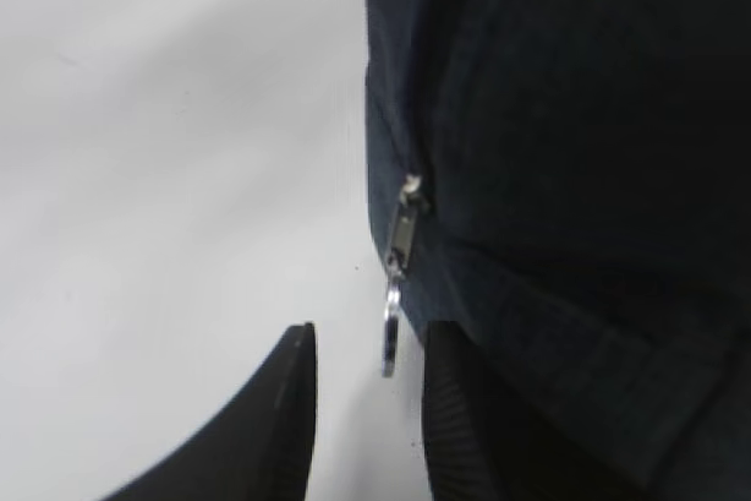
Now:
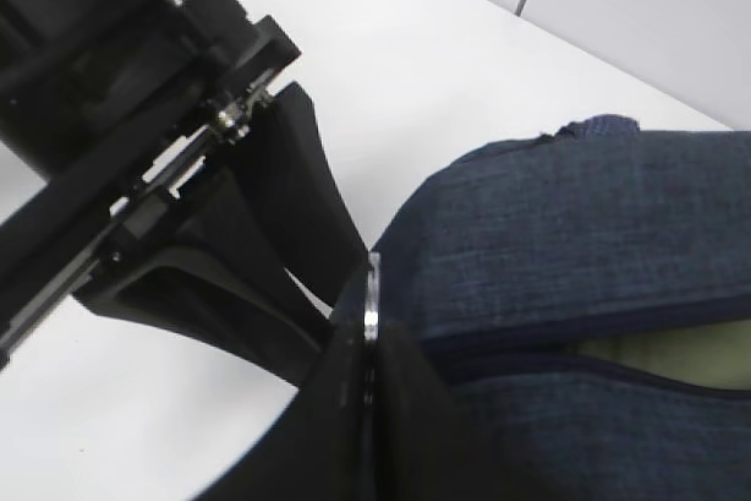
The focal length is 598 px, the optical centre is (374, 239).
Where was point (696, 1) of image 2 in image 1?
out of view
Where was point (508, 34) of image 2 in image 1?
out of view
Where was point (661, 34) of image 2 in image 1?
out of view
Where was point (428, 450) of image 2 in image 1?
on the gripper
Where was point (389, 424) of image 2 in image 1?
on the gripper
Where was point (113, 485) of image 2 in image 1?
[113, 332]
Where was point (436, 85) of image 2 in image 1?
out of view
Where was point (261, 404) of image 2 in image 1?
[295, 220]
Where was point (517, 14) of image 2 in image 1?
out of view
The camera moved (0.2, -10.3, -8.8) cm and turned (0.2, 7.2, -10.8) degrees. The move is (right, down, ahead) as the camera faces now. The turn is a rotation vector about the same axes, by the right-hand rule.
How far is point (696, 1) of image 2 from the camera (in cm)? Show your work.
Same point in image 1: out of view, so can't triangulate
Estimated depth: about 50.7 cm
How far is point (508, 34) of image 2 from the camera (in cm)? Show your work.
Same point in image 1: out of view, so can't triangulate
Estimated depth: about 59.1 cm
